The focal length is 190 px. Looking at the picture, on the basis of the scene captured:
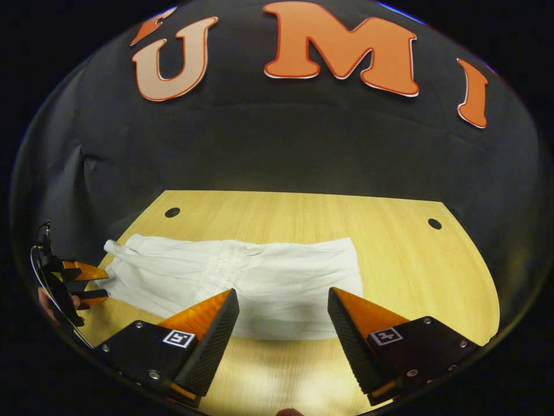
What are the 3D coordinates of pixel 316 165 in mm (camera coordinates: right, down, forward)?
(103, -126, 465)

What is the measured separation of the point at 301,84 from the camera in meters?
0.309

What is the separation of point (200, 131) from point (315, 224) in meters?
0.408

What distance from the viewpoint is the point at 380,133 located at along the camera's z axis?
0.356 meters

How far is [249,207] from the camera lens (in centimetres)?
50.4

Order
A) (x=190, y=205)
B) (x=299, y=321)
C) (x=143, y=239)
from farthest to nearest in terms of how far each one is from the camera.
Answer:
1. (x=190, y=205)
2. (x=143, y=239)
3. (x=299, y=321)

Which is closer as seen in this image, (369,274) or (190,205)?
(369,274)

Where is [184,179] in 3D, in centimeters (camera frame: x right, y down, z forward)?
(-31.5, -11.0, 56.9)

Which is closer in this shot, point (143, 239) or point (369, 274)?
point (369, 274)

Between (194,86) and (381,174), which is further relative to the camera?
(381,174)

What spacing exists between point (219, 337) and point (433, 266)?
1.420ft

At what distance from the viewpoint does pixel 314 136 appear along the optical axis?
1.320 ft

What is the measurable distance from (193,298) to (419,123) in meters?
0.636

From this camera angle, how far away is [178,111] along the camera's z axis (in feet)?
1.261

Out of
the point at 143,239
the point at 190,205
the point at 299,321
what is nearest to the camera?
the point at 299,321

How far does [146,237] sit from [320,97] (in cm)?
56.6

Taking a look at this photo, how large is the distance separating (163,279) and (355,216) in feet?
1.561

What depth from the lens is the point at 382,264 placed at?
0.315m

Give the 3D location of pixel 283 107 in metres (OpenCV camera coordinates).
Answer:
(0.014, -0.254, 0.359)

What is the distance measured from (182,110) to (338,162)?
445 mm

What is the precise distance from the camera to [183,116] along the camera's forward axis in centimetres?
39.5

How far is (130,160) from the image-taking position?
519 millimetres

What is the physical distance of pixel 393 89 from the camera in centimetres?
26.2
